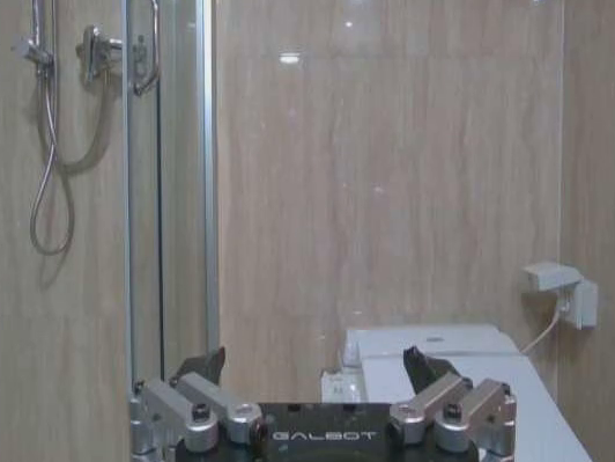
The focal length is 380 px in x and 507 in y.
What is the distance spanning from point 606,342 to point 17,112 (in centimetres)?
178.2

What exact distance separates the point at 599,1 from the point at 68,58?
1562 mm

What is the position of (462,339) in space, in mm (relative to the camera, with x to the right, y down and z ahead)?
(378, 200, 923)

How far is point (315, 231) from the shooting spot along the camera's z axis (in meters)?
1.132

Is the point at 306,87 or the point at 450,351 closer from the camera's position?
the point at 450,351

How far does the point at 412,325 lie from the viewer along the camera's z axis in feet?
3.675

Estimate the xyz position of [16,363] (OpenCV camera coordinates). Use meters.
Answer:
(-0.881, 0.299, 1.102)

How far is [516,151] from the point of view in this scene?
1.142 m

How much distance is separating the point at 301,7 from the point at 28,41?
76.8cm

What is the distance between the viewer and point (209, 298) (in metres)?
1.113

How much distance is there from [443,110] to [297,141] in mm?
447

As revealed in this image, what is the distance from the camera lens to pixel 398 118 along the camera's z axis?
1148mm

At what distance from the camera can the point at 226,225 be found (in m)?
1.133

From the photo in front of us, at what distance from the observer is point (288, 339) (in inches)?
43.69

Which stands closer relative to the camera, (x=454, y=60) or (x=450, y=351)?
(x=450, y=351)

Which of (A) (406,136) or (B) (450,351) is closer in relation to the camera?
(B) (450,351)

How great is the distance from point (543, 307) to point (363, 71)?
75.2 cm

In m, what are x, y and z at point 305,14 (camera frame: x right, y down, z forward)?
(-0.009, -0.493, 1.154)

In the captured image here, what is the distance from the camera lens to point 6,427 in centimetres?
109.1

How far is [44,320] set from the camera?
111.0 cm

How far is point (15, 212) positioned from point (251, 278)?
737 millimetres
